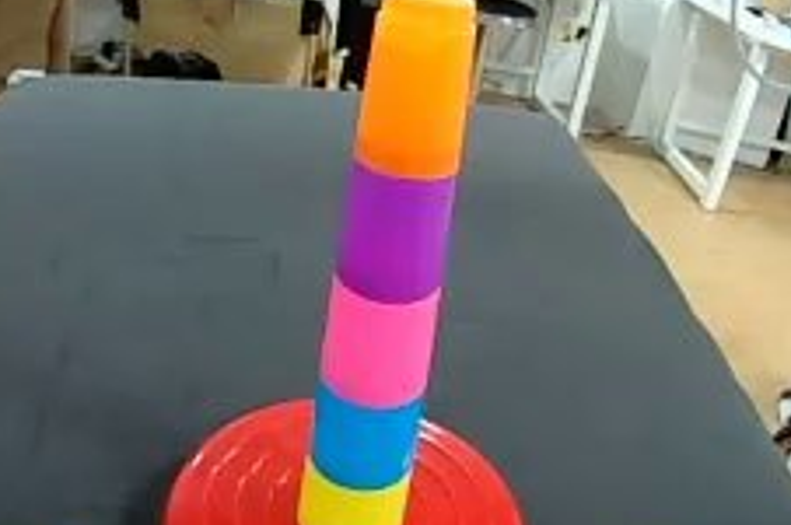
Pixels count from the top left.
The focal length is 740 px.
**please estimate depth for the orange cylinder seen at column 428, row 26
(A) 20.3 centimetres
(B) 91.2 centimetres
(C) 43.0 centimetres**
A

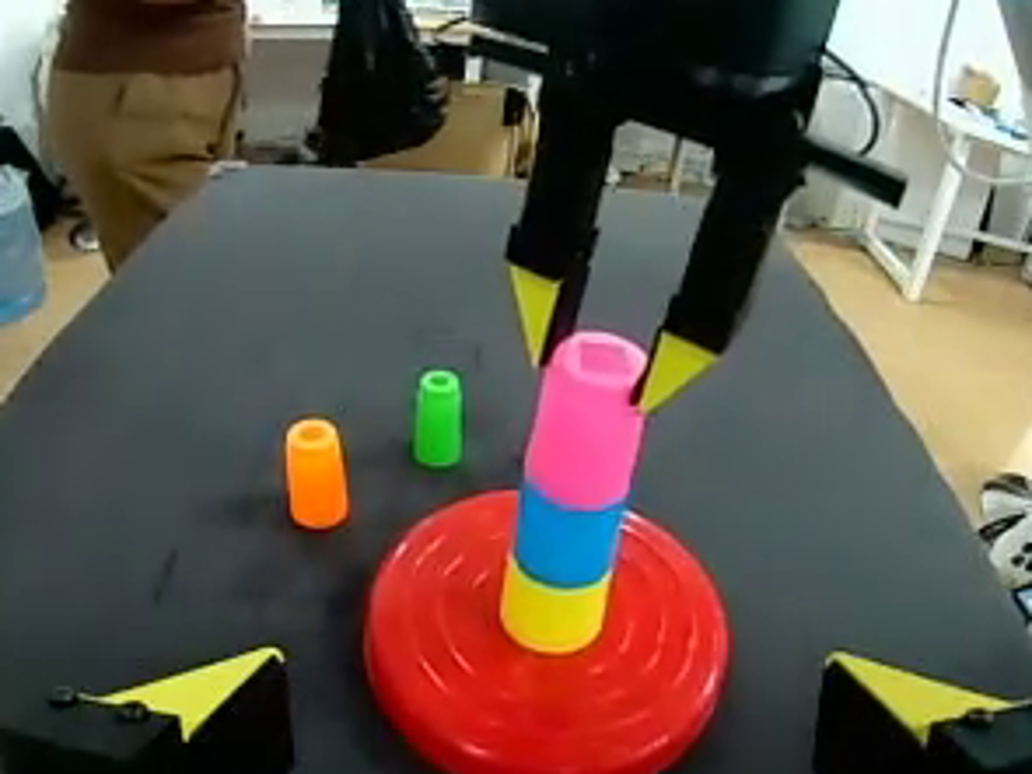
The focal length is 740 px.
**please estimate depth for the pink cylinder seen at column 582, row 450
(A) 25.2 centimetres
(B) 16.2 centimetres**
A

